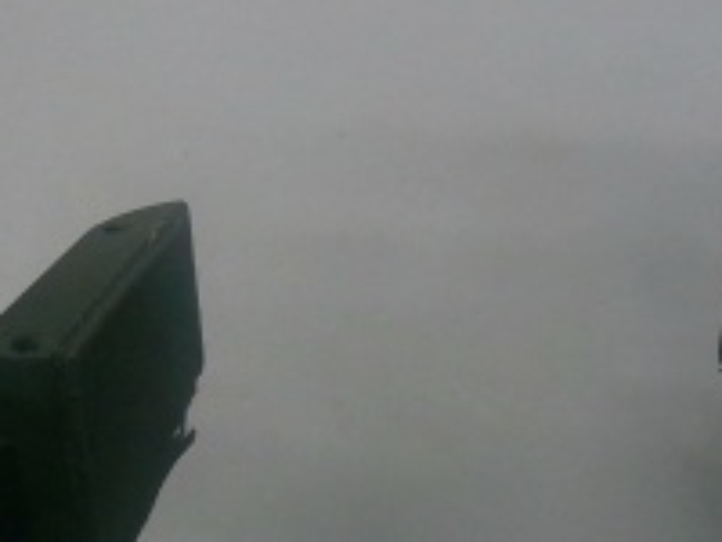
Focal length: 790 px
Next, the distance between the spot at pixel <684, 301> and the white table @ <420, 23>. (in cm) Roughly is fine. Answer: ~9 cm
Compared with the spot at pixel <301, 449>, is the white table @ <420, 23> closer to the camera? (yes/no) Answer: no
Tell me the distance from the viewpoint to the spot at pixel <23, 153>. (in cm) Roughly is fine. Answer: ~18 cm
